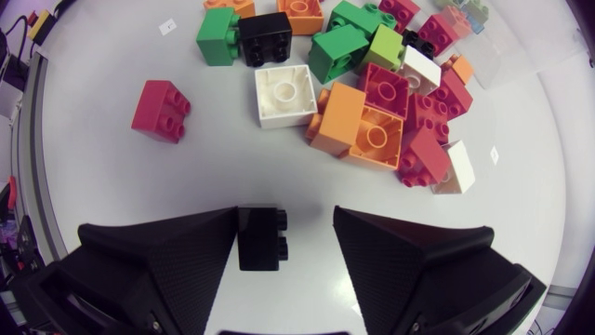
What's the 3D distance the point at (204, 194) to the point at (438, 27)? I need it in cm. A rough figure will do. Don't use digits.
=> twenty-four centimetres
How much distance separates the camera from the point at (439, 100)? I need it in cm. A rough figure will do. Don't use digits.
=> thirteen centimetres
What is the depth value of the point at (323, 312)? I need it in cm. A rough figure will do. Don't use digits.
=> eleven centimetres
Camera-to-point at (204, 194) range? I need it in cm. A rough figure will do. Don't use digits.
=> twelve centimetres
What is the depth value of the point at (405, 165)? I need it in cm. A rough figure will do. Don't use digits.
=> eleven centimetres
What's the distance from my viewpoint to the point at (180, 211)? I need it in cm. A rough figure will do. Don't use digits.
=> twelve centimetres
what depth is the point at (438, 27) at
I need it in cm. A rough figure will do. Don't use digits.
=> thirteen centimetres
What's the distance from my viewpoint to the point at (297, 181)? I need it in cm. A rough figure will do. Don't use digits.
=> thirteen centimetres
